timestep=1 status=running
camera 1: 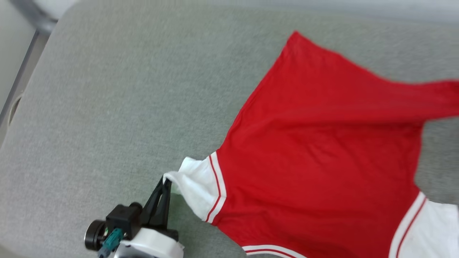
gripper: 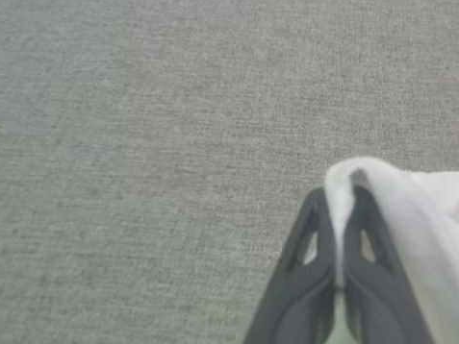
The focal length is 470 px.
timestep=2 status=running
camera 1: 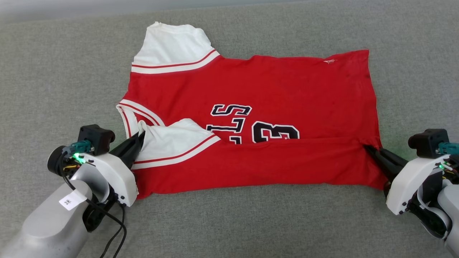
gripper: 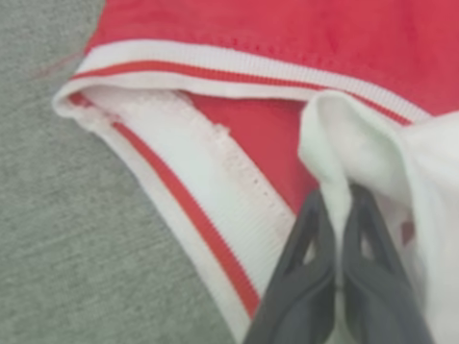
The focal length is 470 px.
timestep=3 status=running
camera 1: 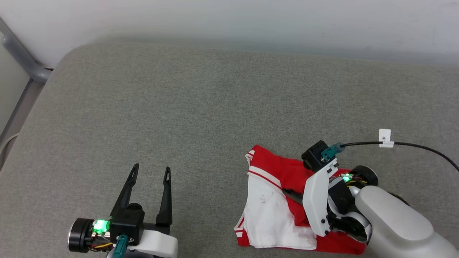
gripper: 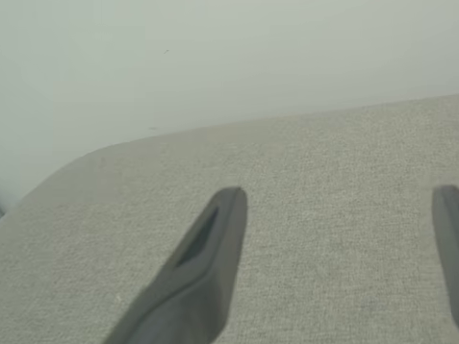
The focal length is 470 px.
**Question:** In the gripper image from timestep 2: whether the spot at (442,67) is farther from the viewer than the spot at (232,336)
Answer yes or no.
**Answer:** Yes

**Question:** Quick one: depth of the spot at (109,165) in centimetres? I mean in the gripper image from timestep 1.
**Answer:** About 18.0 cm

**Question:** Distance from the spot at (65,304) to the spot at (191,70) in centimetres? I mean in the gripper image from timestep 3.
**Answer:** About 42.7 cm

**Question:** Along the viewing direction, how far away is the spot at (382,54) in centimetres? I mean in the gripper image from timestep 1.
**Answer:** About 20.4 cm

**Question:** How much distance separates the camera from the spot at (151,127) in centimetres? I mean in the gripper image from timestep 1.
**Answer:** About 18.9 cm

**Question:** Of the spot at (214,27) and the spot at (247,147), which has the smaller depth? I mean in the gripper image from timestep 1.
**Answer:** The spot at (247,147)

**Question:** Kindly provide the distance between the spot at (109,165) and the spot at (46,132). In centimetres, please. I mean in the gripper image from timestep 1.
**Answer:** About 3.1 cm

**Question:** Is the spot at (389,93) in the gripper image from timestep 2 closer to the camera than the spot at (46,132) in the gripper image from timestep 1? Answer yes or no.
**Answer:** Yes

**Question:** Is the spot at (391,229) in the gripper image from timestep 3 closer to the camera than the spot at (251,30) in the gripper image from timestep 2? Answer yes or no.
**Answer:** No

